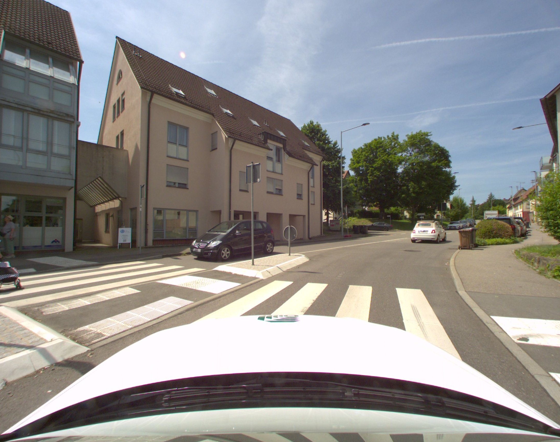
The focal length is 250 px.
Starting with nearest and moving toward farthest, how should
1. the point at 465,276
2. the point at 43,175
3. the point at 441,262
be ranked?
the point at 465,276 < the point at 441,262 < the point at 43,175

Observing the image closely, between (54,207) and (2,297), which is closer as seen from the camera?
(2,297)

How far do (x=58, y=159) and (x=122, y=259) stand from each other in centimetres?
541

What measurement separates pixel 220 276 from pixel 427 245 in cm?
1316

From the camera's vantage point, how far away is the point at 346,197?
2948 cm

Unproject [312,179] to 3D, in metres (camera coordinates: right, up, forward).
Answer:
(3.49, 4.39, 26.79)

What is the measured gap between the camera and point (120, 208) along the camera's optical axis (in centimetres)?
1636

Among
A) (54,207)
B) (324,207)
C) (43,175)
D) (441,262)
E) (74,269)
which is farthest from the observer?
(324,207)

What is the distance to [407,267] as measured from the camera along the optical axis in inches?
319

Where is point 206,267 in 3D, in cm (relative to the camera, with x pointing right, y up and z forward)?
(-242, -149, 812)

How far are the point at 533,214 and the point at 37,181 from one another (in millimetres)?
17930

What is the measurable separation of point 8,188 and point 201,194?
9.09 meters

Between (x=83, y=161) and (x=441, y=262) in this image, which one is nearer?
(x=441, y=262)

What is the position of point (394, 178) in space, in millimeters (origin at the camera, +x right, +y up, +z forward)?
(20033, 7404, 44169)

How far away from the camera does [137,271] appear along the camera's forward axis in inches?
292

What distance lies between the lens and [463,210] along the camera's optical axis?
69.4 meters

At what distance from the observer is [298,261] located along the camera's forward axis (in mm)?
9047

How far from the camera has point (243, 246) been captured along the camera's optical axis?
10174mm

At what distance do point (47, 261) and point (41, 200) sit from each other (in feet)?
13.9

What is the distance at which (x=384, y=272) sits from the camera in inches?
289

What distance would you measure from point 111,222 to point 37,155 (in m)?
8.71

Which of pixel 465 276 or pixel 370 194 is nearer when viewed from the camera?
pixel 465 276

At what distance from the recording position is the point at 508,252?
10676mm
